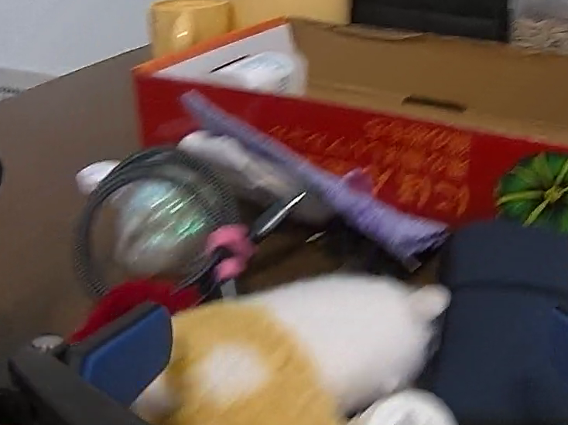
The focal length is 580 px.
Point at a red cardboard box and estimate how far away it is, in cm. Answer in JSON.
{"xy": [460, 132], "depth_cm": 30.6}
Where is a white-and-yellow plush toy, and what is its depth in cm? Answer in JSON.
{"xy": [267, 372], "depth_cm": 16.3}
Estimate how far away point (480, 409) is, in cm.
18.8
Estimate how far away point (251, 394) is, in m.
0.155
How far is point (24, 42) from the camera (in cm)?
116.9
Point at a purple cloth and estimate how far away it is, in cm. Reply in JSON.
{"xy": [405, 236], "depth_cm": 25.4}
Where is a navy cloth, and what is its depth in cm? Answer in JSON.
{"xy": [508, 275], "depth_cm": 25.0}
